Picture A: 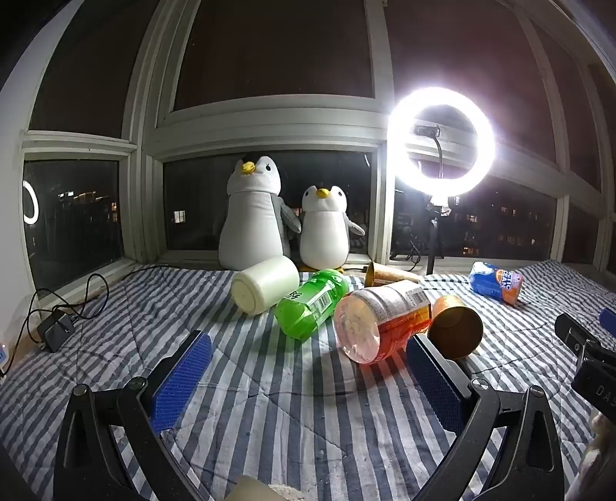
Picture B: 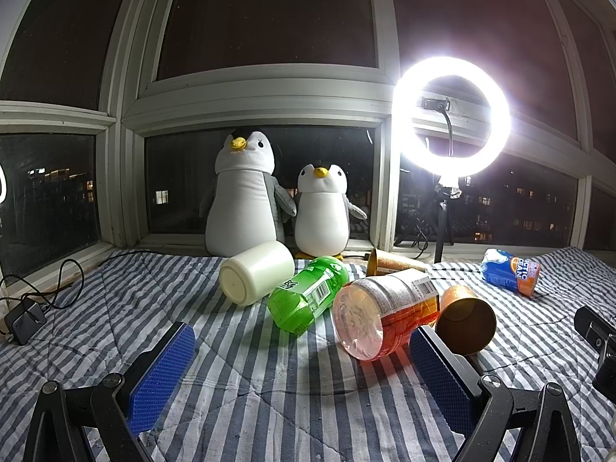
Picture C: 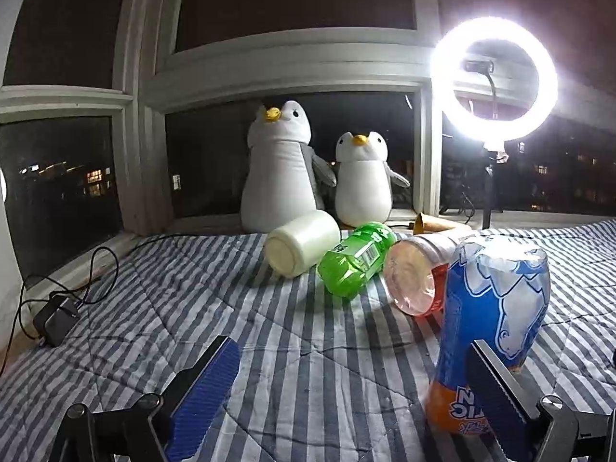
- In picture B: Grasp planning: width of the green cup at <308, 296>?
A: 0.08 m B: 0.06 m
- B
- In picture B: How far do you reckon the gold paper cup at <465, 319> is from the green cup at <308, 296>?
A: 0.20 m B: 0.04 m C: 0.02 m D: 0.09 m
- A
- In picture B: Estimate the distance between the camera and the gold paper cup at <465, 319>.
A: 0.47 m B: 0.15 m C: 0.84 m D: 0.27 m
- D
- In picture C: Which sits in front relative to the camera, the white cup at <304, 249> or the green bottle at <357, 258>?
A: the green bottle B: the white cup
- A
